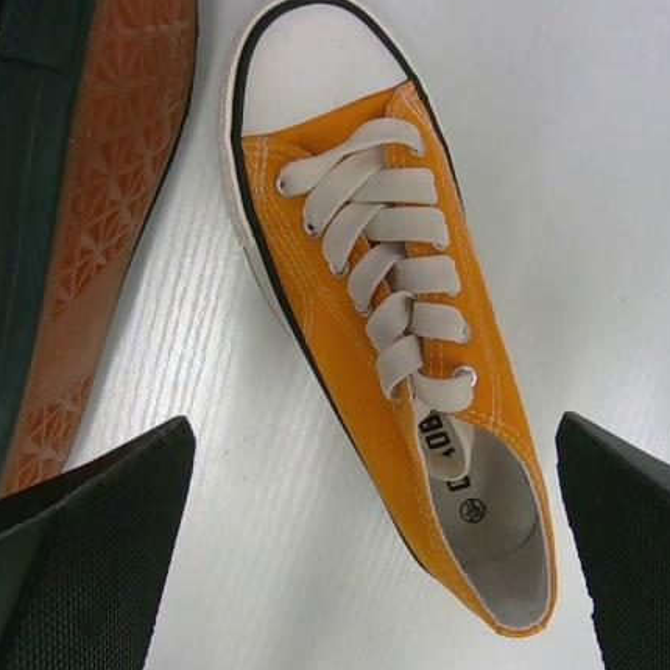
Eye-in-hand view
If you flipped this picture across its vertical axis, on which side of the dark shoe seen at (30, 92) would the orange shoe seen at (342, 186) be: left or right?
left
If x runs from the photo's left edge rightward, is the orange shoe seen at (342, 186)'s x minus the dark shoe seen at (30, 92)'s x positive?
yes
